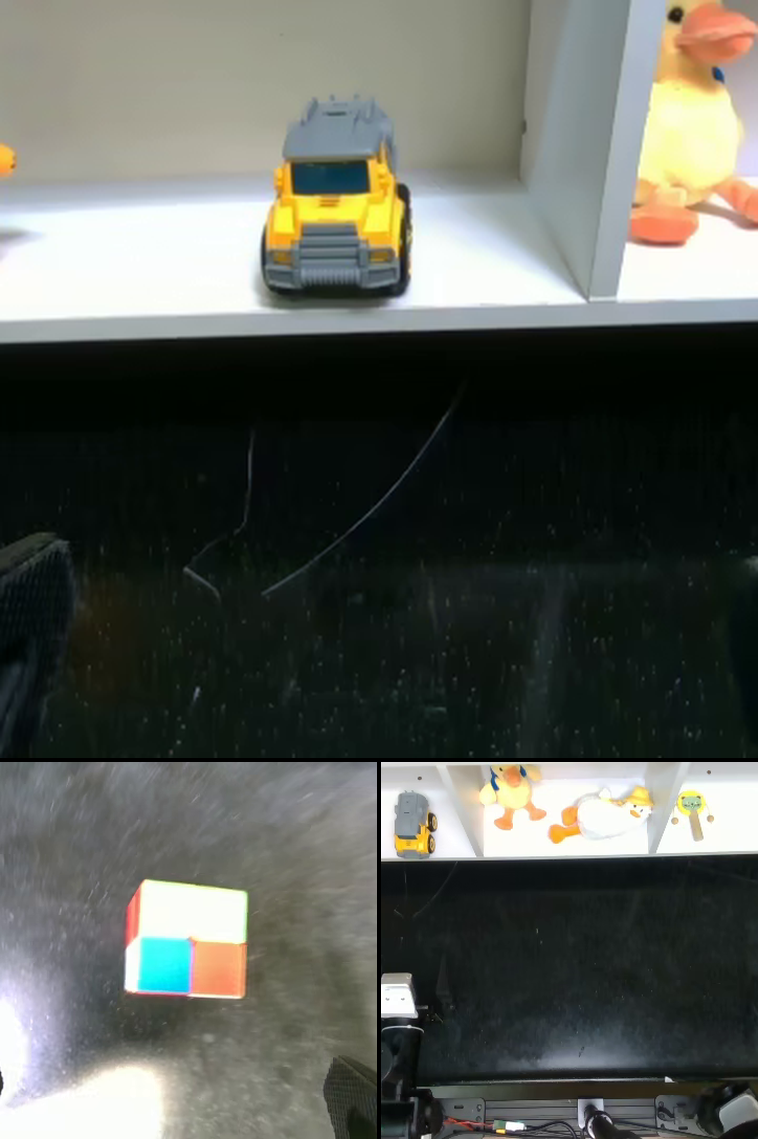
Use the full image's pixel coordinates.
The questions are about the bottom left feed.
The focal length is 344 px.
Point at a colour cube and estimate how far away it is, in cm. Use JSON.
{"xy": [186, 941], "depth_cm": 15.5}
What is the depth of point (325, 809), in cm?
23.6
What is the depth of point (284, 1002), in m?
0.22
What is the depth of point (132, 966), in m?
0.17
